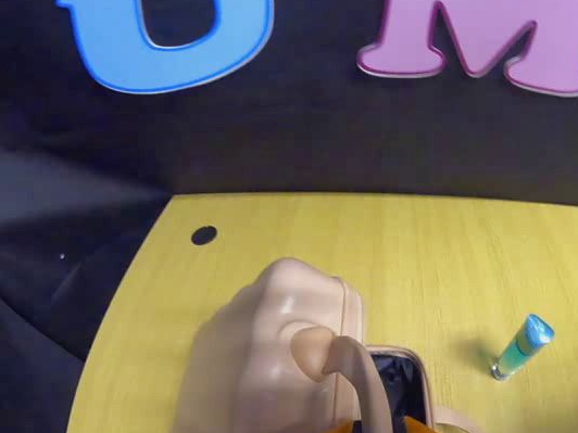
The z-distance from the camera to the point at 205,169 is 698 mm.
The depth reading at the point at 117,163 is 686 mm.
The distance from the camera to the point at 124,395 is 469 mm.
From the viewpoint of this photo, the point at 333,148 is 604 mm away.
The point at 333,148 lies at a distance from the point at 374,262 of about 241 mm.
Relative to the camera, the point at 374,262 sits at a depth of 587 mm.
